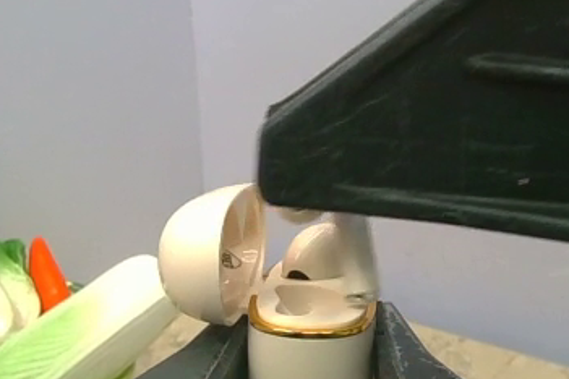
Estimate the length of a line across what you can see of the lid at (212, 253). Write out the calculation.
Real size ≈ 2.3 cm
Opposite edges: (212, 191), (212, 323)
Size in pixels = 323 − 191 = 132 px
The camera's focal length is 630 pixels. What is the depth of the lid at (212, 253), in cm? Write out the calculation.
Depth = focal length × real size / size in pixels = 630 × 2.3 / 132 = 11.0 cm
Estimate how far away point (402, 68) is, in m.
0.092
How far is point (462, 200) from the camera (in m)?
0.097
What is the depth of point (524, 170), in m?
0.095
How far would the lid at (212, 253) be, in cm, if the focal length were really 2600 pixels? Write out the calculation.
Depth = focal length × real size / size in pixels = 2600 × 2.3 / 132 = 45.3 cm
